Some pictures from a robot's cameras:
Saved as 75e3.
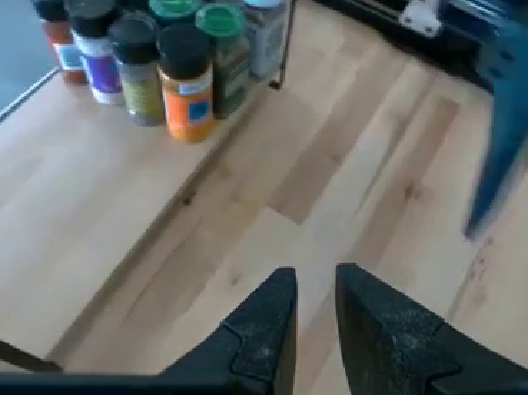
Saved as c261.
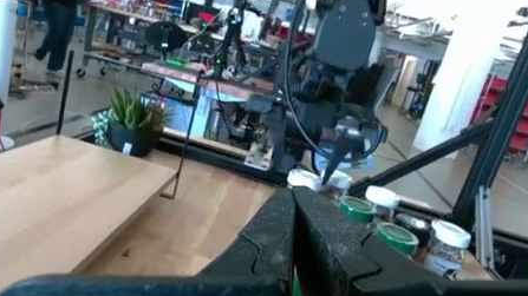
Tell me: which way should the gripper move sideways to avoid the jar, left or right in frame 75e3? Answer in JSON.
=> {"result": "right"}
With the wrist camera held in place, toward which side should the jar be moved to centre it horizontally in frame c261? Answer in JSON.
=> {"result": "left"}
